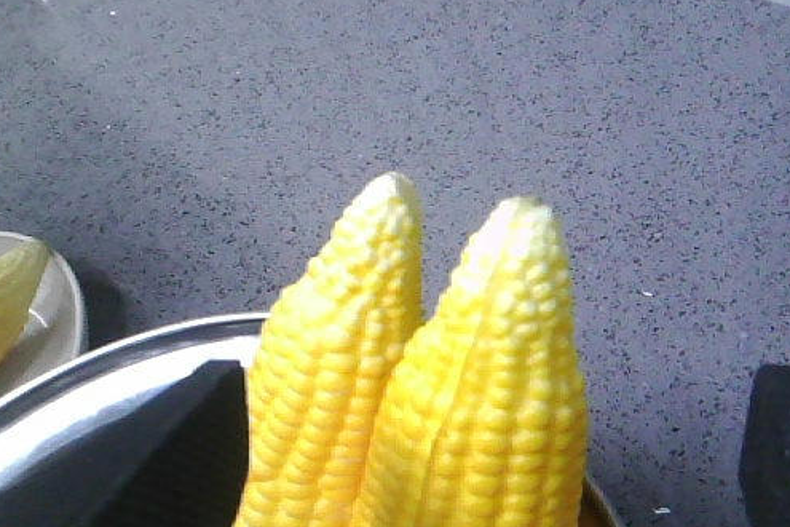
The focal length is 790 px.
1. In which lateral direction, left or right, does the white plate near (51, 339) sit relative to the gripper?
left
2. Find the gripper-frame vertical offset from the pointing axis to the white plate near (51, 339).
12.6 cm down
